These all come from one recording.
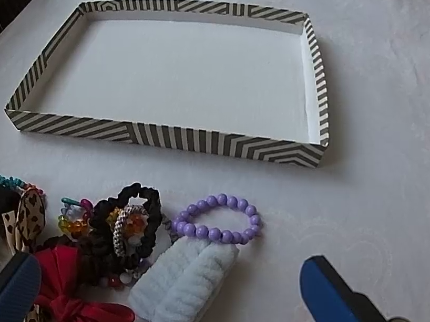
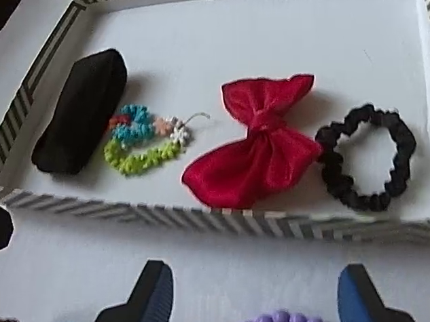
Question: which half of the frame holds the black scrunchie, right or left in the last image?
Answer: right

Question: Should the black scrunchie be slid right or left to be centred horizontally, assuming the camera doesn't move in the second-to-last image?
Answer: right

